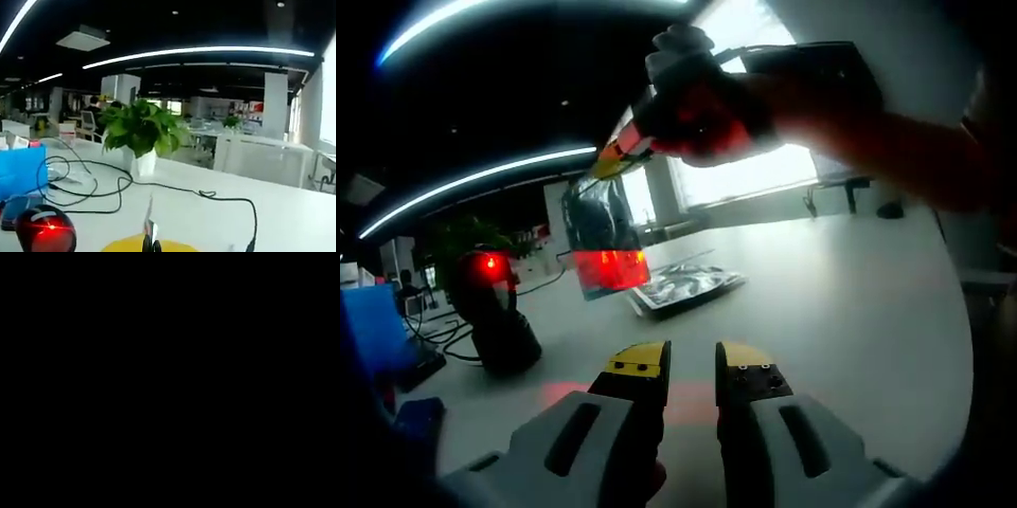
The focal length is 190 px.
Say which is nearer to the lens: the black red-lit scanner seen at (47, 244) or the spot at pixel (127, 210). the black red-lit scanner seen at (47, 244)
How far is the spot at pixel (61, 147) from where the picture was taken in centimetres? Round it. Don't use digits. one hundred fifteen centimetres
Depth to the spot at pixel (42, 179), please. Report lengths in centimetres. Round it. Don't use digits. fifty-one centimetres
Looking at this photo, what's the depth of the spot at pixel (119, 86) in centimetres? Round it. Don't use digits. five hundred sixty-six centimetres
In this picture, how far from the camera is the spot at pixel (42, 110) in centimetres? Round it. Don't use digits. five hundred nineteen centimetres
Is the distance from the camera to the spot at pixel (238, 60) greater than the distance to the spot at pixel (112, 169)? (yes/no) yes
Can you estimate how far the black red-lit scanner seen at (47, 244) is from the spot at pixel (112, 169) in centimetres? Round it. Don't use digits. sixty-six centimetres
